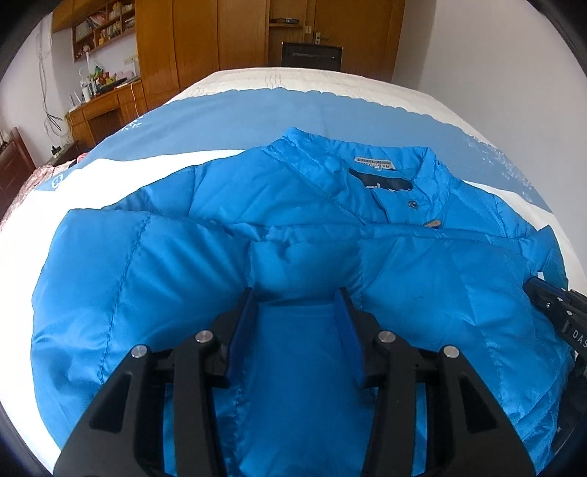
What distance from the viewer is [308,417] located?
75 mm

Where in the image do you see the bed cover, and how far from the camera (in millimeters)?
(239, 121), 289 millimeters

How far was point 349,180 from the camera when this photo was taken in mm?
177

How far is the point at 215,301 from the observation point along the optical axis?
11.0 cm

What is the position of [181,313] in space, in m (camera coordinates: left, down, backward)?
(0.057, 0.037, -0.101)

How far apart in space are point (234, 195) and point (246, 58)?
6.052ft

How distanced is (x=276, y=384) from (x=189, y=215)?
12.3 centimetres

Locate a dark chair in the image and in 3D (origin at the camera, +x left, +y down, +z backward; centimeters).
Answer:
(312, 55), at (-13.7, -135.1, -122.9)

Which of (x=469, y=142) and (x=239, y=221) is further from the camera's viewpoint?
(x=469, y=142)

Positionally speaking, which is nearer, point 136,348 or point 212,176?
point 136,348

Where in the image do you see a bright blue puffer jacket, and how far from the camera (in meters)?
[228, 220], 0.147 meters

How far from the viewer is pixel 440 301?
0.12m

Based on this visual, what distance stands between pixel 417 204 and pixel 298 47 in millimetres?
1709

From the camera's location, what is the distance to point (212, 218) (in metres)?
0.15

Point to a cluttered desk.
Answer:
(106, 103)

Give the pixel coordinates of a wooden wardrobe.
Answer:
(206, 40)

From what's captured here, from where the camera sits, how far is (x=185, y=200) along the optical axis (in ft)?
0.51

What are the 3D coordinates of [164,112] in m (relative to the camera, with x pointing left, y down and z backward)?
(0.255, -0.254, -0.337)

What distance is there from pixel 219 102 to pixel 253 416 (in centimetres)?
45.8

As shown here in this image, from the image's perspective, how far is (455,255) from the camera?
139 millimetres

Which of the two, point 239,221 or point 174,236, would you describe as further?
point 239,221

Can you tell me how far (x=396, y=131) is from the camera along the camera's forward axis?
1.048 feet
